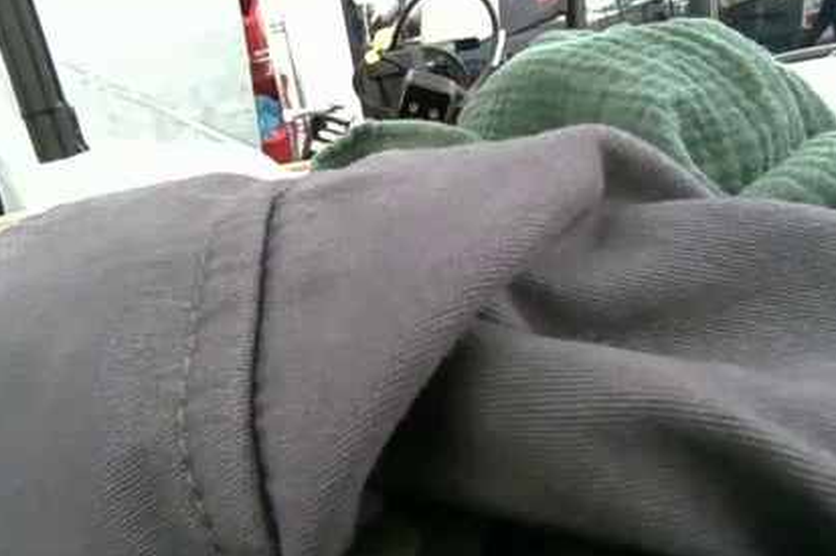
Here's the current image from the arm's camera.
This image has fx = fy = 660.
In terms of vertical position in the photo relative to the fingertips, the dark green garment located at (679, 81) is further up.
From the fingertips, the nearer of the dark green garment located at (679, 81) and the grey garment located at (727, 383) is the grey garment.
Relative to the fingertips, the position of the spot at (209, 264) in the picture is higher.
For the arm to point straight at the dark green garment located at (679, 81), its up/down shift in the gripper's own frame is 0.061 m up.
